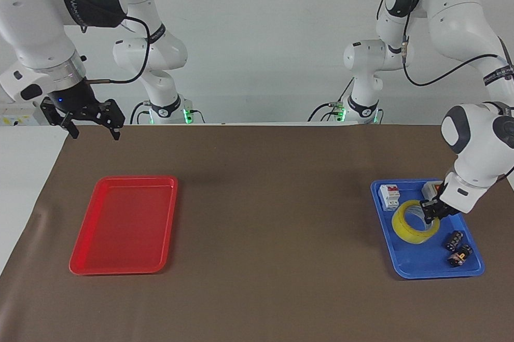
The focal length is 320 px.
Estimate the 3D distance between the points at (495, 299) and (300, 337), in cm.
54.5
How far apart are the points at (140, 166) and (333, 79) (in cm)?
123.6
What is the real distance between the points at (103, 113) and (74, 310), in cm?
52.4
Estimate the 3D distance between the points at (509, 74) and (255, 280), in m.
0.780
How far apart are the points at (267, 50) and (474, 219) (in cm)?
123.9
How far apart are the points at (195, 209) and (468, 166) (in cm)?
74.6
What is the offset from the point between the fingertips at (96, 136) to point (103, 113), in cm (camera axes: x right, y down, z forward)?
4.2, -3.9, -4.9
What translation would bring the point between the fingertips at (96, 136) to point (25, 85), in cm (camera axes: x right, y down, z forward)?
-0.7, -4.9, -20.3
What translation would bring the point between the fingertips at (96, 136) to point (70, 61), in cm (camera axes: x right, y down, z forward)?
5.3, -9.6, -18.2
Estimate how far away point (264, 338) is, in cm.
79.7
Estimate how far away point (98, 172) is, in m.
1.091
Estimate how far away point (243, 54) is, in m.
1.687
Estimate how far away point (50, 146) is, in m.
1.157
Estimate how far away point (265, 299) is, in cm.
85.6
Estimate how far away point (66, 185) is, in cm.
105.5
